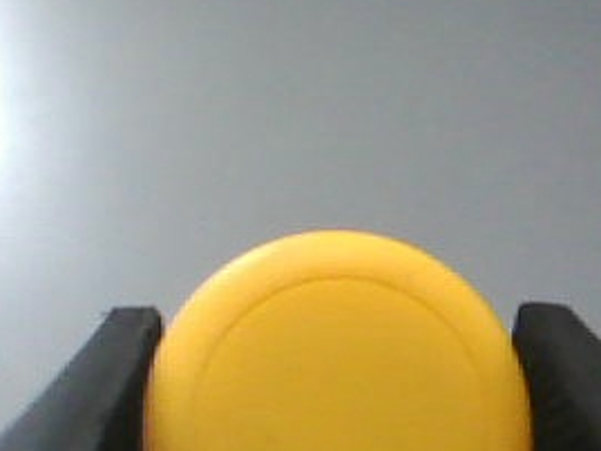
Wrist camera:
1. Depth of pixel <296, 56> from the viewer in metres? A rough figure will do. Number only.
2.3
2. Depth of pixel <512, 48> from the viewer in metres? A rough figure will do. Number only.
2.3
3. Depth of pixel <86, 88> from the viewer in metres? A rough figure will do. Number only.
2.2
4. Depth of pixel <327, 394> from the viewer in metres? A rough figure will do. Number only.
0.1
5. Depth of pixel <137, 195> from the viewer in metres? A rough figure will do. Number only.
1.9
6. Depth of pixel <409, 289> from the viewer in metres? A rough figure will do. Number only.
0.1
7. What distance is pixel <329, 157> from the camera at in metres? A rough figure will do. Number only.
2.0
